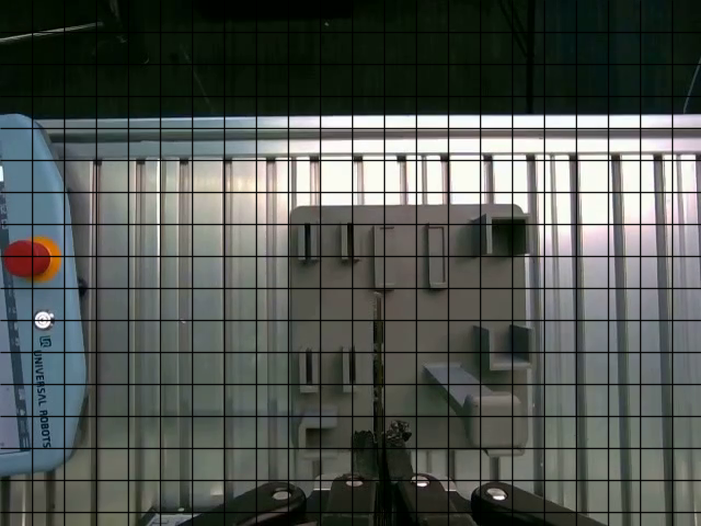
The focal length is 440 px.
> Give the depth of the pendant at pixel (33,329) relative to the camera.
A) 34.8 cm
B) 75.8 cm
A) 34.8 cm
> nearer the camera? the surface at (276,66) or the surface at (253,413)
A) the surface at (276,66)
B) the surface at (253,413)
B) the surface at (253,413)
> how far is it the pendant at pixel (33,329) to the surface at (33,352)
1.9 cm
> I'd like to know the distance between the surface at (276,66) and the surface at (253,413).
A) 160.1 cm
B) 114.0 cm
B) 114.0 cm
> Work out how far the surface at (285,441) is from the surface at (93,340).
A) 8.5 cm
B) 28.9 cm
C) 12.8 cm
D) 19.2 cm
D) 19.2 cm
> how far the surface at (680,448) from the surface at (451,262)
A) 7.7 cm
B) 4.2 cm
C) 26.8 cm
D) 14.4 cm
C) 26.8 cm
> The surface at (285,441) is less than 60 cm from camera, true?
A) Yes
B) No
A) Yes
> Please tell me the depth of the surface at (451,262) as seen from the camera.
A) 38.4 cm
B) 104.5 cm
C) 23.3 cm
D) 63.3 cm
A) 38.4 cm
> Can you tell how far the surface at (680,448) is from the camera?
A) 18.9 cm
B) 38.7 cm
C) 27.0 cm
B) 38.7 cm
